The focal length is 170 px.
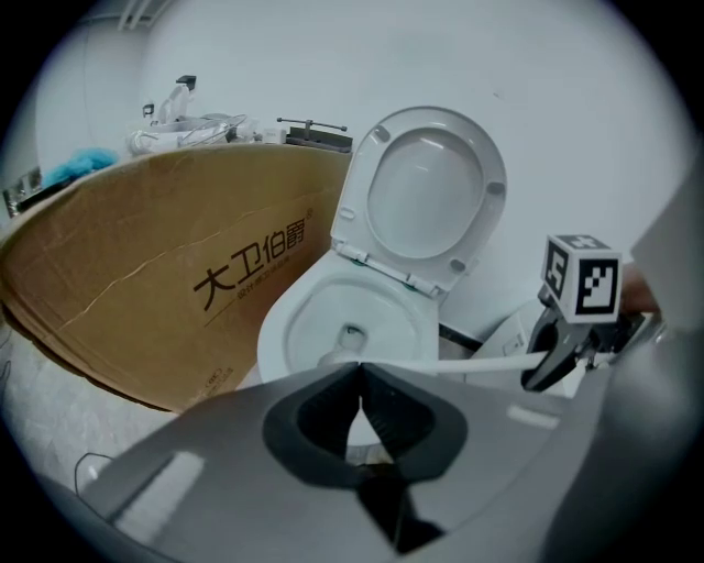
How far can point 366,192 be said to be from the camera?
1.173 ft

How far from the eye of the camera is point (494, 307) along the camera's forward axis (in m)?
0.660

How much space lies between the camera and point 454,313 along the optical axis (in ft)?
2.485

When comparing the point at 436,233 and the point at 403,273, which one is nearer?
the point at 436,233

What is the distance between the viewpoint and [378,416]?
8.3 centimetres

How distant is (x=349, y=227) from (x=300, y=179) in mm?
168

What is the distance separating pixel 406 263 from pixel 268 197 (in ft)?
1.165

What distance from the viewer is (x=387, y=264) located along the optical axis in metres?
0.452

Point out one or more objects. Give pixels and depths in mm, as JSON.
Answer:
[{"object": "bowl", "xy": [276, 331], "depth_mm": 267}, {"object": "brush handle", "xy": [485, 364], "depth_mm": 182}]

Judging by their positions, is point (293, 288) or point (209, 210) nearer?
point (209, 210)

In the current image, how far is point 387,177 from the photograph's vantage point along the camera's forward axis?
34.0cm

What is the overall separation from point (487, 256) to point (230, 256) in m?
0.827

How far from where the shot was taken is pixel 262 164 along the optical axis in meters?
0.231

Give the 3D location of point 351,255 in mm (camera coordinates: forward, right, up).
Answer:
(451, -12, 69)

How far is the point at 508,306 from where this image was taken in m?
0.627

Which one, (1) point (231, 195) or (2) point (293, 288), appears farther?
(2) point (293, 288)

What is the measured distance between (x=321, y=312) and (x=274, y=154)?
0.379m

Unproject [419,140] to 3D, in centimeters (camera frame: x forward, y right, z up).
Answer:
(27.8, 13.5, 29.9)
